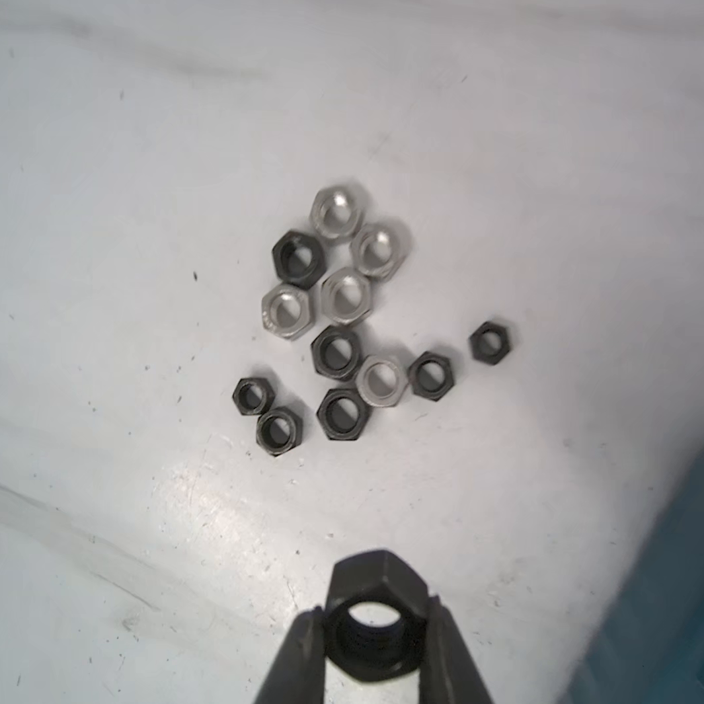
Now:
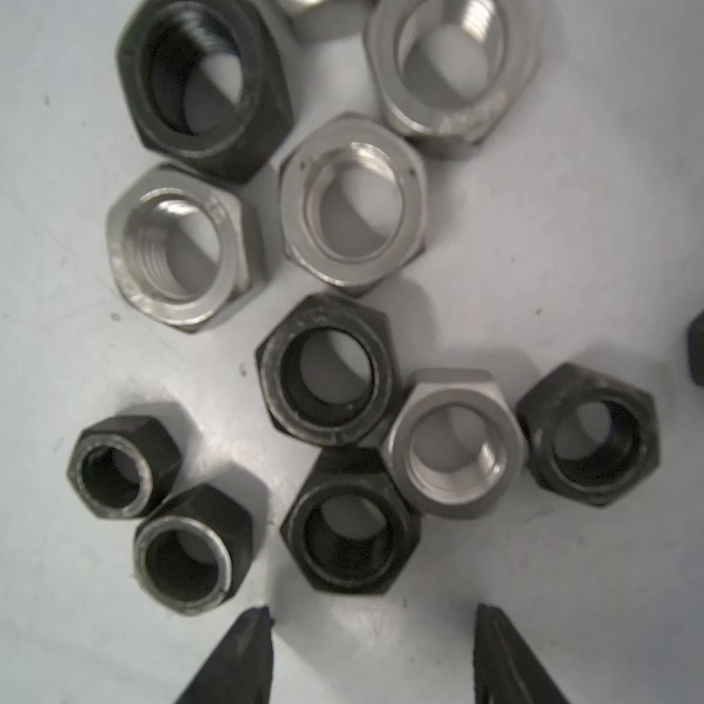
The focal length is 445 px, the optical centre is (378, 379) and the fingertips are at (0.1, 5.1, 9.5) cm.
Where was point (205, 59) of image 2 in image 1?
[297, 250]
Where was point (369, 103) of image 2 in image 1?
[351, 263]
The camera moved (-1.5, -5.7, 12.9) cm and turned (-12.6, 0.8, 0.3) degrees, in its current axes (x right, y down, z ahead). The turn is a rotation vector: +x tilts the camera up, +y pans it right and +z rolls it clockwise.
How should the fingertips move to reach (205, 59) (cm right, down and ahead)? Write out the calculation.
Match in image 1: (297, 250)
Lens distortion: small
Without the rotation = (297, 250) rotated by (12.6, -0.8, -0.3) degrees = (281, 135)
Parallax in x = 281 - 205 = 76 px
Pixels from centre = 281 - 378 = -97 px
Depth = (focal length * move right - pixels from centre * move ahead) / parallax = (445 * (-1.5) - (-97) * 12.9) / 76 = (-667.5 - (-1251.3)) / 76 = 583.8 / 76 = 7.7 cm
Right of the camera: about -3.0 cm
Down from the camera: about -5.1 cm
From the fingertips = (right, down, depth) - fingertips = (-3.0, -5.1, 7.7) - (0.1, 5.1, 9.5) = (-3.1, -10.2, -1.8) cm
Is that point where the fingertips would close? no
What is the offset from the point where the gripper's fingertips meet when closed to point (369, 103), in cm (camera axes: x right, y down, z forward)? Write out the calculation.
Match in image 1: (351, 263)
Lens distortion: small, but non-square pixels can throw off triangulation
Depth by eye: about 7.8 cm
Right of the camera: about -0.2 cm
Down from the camera: about -4.5 cm
From the fingertips = (right, down, depth) - fingertips = (-0.2, -4.5, 7.8) - (0.1, 5.1, 9.5) = (-0.3, -9.6, -1.7) cm
Is that point where the fingertips would close? no
